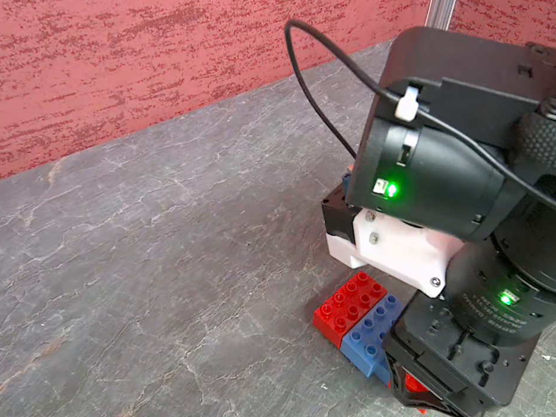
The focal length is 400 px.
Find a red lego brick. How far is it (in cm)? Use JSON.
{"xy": [347, 306], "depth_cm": 34.6}
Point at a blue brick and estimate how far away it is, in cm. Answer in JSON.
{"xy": [363, 349], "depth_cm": 32.2}
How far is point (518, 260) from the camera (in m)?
0.175
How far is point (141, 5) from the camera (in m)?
0.476
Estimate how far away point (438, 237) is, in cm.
24.0
